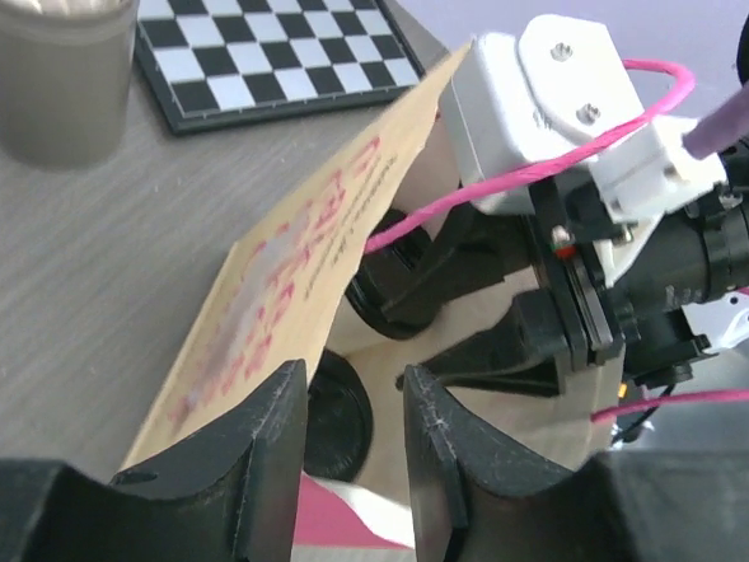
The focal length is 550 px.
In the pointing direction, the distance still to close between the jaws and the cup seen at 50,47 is 24.8 cm.
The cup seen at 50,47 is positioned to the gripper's left.
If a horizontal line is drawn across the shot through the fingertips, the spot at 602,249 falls above it.
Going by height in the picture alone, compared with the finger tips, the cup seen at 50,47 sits higher.
